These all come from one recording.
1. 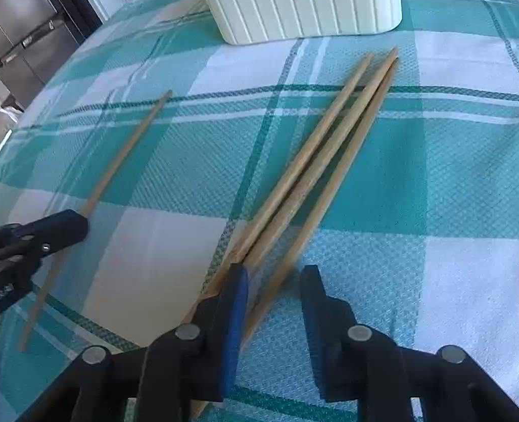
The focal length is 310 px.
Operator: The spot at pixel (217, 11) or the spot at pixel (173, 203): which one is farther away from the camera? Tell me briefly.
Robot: The spot at pixel (217, 11), it's more distant.
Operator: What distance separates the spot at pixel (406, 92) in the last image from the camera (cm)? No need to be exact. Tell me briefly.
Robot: Estimated at 16 cm.
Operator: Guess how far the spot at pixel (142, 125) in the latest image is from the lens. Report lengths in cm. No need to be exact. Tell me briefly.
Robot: I'd say 22 cm.
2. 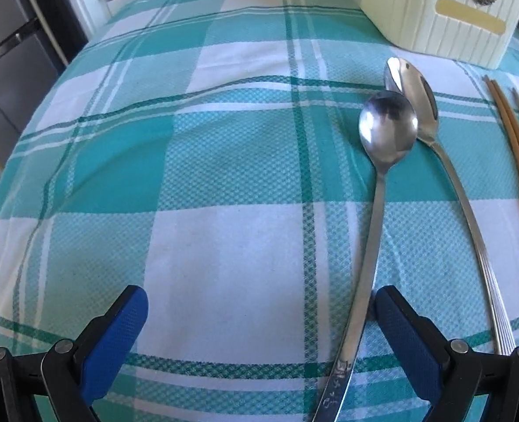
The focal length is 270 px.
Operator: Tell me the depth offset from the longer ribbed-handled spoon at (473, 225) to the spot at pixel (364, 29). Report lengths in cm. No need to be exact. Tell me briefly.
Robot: Approximately 10 cm.
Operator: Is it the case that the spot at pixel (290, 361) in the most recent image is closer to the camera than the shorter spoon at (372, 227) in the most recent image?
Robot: Yes.
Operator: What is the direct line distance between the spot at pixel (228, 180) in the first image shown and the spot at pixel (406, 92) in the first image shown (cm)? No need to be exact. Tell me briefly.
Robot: The distance is about 12 cm.
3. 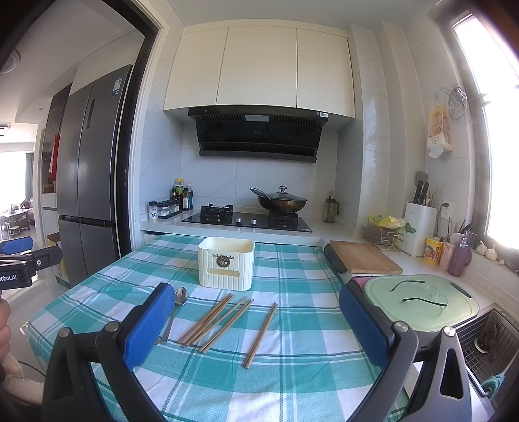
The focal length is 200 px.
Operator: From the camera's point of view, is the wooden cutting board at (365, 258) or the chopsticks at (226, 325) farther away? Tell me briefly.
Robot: The wooden cutting board, I'd say.
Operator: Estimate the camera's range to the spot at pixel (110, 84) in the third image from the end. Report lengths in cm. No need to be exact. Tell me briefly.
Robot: I'd estimate 29 cm.
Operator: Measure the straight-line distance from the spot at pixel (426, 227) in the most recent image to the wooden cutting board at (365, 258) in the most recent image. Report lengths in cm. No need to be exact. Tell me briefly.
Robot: Roughly 41 cm in a straight line.
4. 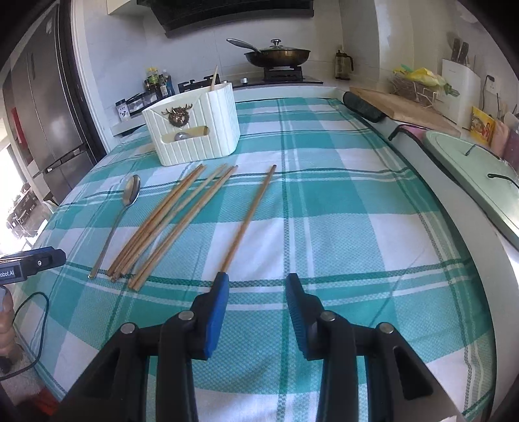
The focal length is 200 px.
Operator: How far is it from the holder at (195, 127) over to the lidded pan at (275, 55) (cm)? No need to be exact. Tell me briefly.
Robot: It's about 67 cm.
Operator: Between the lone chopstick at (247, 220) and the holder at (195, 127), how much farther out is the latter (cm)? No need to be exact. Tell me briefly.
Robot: It's 7 cm farther away.
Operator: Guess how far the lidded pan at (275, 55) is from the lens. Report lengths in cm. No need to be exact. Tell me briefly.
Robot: Roughly 62 cm from the viewpoint.
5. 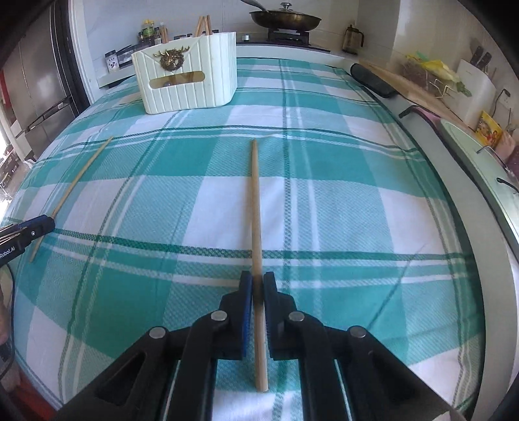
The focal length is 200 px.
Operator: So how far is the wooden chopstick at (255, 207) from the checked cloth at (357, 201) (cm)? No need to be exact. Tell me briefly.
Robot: They're about 9 cm apart.
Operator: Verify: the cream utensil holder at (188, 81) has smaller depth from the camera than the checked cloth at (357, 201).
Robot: No.
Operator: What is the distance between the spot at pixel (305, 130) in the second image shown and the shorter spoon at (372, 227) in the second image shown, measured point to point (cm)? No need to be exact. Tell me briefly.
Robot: Close to 7 cm.
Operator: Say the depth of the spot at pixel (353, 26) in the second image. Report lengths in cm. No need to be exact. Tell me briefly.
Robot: It's roughly 22 cm from the lens.
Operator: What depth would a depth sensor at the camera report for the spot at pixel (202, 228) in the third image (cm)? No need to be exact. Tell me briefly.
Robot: Depth: 102 cm.
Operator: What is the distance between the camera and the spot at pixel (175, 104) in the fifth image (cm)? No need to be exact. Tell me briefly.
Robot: Estimated at 26 cm.
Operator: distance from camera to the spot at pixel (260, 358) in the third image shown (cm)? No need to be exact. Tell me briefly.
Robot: Maybe 32 cm.
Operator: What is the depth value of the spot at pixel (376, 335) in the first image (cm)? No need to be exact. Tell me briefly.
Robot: About 8 cm.
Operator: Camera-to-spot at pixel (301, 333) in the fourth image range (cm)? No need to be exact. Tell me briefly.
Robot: The depth is 8 cm.
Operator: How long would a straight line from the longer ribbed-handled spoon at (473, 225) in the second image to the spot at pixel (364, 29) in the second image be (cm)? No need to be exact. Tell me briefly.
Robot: Around 22 cm.
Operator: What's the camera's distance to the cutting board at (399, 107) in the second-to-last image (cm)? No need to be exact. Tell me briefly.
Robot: 30 cm from the camera.
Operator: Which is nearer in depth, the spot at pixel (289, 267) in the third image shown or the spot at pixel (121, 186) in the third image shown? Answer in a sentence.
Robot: Pretty sure it's the spot at pixel (289, 267) in the third image shown.
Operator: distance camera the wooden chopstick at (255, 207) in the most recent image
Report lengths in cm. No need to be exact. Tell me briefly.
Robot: It's roughly 16 cm from the lens.
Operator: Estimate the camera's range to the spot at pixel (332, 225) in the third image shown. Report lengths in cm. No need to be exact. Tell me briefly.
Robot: Its depth is about 131 cm.
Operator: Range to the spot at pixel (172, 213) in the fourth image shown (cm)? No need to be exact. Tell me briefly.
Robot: About 24 cm from the camera.
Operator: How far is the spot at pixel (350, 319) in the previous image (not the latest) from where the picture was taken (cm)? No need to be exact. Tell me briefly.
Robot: It's about 13 cm away.
